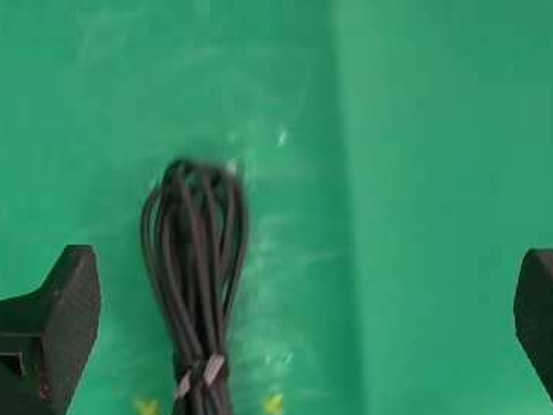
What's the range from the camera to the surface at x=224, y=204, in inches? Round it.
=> 11
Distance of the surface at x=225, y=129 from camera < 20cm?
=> No
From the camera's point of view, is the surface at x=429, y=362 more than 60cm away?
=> No
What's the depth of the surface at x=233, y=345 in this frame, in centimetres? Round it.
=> 30
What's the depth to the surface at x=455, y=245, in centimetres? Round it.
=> 29
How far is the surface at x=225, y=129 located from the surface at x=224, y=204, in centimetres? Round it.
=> 3
